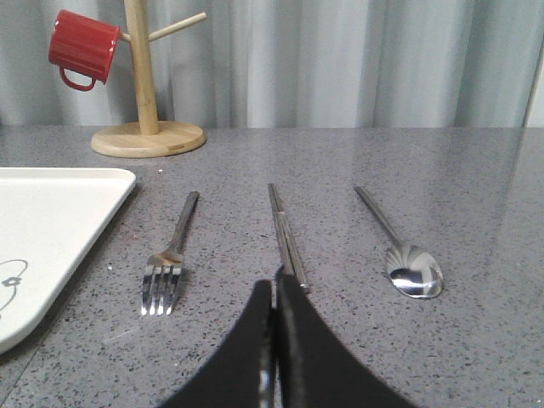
Question: Looking at this frame, how far are the fingertips from the spoon at (x=414, y=272)? No need to be exact. Spell it out.
Answer: twenty centimetres

